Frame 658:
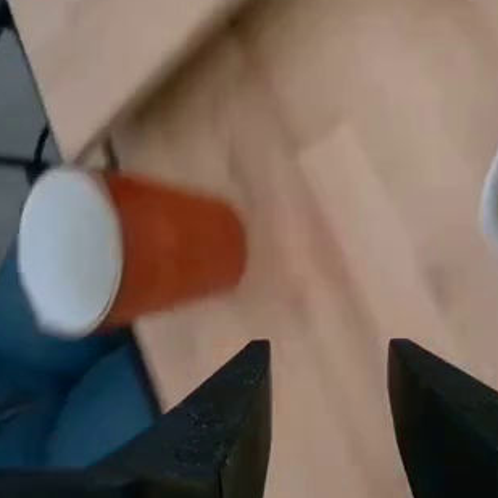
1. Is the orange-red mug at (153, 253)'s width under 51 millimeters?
No
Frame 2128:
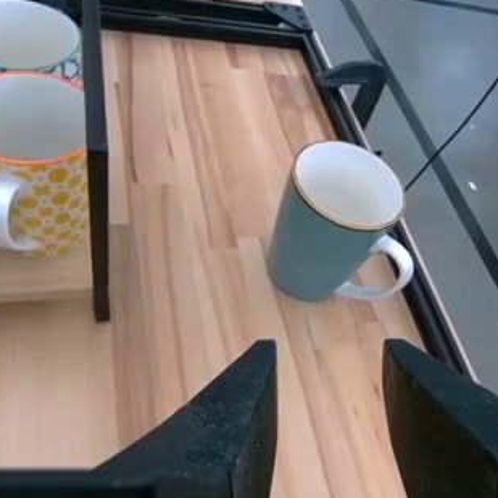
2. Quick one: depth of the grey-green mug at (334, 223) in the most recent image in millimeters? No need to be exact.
385 millimeters.
